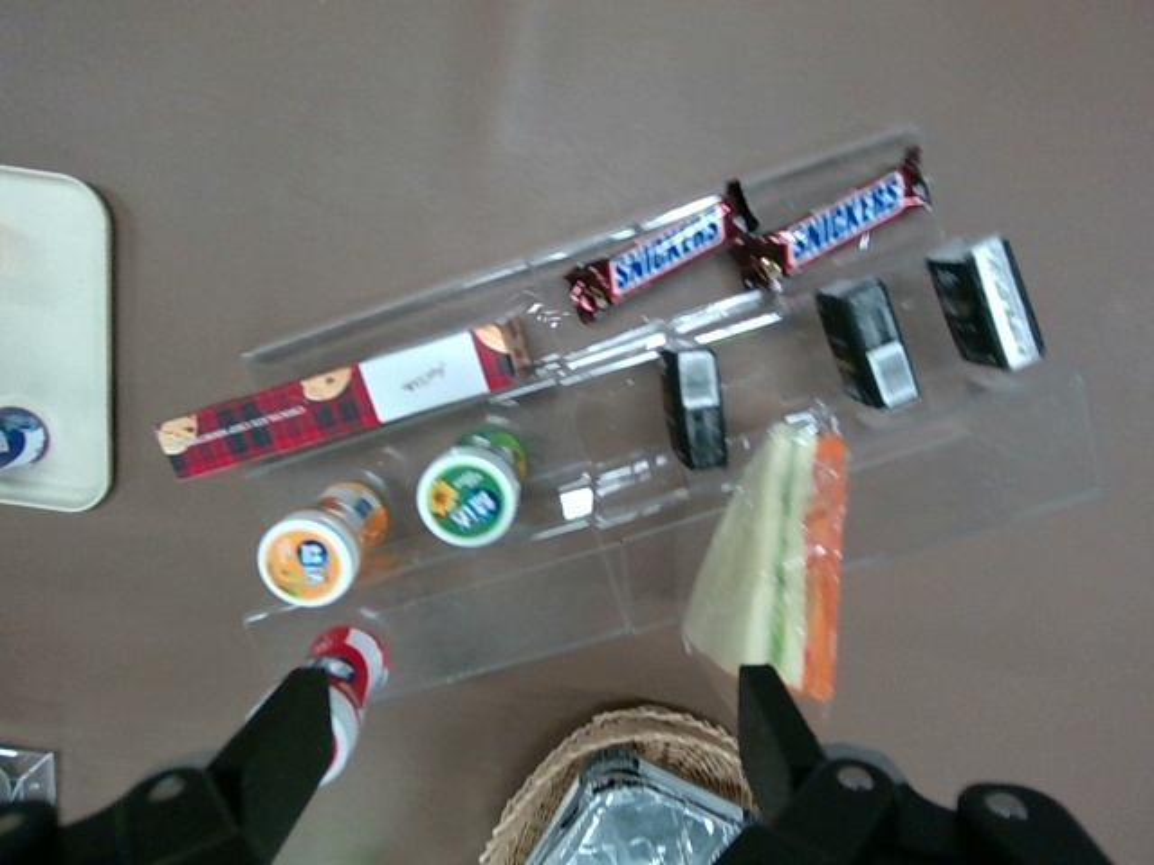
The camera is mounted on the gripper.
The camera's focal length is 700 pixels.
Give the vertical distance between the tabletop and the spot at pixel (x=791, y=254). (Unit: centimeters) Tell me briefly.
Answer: The spot at pixel (x=791, y=254) is 4.7 cm above the tabletop.
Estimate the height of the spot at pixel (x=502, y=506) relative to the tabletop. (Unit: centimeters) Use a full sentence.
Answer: Relative to the tabletop, the height of the spot at pixel (x=502, y=506) is 17.0 cm.
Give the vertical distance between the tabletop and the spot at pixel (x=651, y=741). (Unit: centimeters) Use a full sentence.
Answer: Relative to the tabletop, the height of the spot at pixel (x=651, y=741) is 4.6 cm.
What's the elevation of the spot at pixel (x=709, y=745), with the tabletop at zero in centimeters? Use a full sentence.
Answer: Relative to the tabletop, the height of the spot at pixel (x=709, y=745) is 4.7 cm.
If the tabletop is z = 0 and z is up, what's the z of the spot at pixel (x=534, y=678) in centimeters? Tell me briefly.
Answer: The spot at pixel (x=534, y=678) is 0.0 cm above the tabletop.
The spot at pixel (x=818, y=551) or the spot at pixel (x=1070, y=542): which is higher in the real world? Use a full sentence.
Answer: Of the spot at pixel (x=818, y=551) and the spot at pixel (x=1070, y=542), the spot at pixel (x=818, y=551) is higher.
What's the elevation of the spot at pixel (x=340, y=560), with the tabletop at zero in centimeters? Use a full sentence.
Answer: Relative to the tabletop, the height of the spot at pixel (x=340, y=560) is 16.9 cm.
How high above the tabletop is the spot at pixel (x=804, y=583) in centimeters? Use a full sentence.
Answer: Measured up from the tabletop, the spot at pixel (x=804, y=583) is at 21.9 cm.
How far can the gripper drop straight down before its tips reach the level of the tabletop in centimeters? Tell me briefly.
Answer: The fingertips are 40.2 cm off the tabletop.
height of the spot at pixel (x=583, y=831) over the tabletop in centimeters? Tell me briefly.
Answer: The spot at pixel (x=583, y=831) is 7.4 cm above the tabletop.
